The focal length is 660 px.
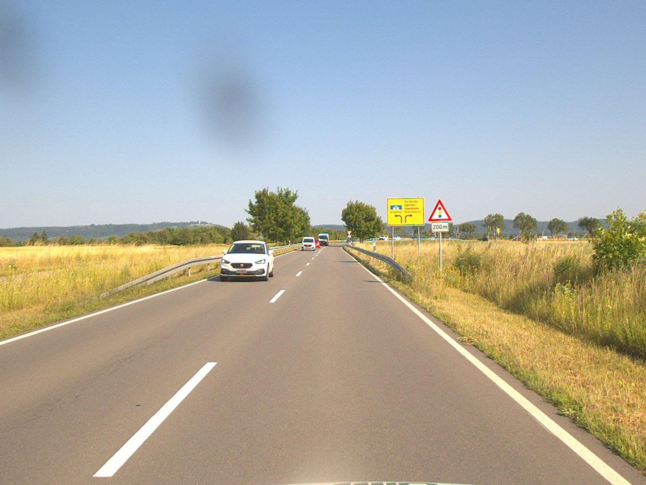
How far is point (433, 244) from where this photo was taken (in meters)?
36.4

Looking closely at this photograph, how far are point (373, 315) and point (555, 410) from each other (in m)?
7.82

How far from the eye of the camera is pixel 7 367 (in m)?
8.19

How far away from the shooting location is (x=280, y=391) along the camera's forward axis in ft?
22.5

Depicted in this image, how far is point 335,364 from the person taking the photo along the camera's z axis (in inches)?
326

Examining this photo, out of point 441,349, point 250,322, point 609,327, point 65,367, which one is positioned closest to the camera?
point 65,367

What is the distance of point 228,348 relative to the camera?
31.3 ft

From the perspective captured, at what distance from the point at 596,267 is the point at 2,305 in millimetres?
13286

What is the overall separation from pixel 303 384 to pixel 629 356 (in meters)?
4.60

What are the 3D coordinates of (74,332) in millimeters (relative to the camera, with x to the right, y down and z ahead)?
(-4118, 1424, 11101)

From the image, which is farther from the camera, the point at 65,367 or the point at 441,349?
the point at 441,349

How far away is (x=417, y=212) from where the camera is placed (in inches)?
1715

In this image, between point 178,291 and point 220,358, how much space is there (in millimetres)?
11331

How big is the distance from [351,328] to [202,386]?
4867 millimetres

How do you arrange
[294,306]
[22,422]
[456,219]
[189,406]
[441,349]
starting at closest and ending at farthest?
[22,422] < [189,406] < [441,349] < [294,306] < [456,219]

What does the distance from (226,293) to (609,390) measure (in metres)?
13.7

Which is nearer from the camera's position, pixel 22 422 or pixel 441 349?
pixel 22 422

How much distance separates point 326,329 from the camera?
1143cm

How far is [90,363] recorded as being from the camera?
8317 millimetres

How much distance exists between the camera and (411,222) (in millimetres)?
43554

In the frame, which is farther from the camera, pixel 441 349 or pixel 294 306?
pixel 294 306

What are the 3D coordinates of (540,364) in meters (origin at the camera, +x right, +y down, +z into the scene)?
(2.59, 1.39, 7.73)

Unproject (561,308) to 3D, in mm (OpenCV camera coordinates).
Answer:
(4649, 1219, 12614)
